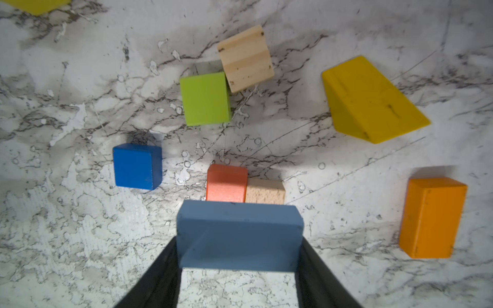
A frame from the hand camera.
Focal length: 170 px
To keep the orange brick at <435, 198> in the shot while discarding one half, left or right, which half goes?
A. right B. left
B
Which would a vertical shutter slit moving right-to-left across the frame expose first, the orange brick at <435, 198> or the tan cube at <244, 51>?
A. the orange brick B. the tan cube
A
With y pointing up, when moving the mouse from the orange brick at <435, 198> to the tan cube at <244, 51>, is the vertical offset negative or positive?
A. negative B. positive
B
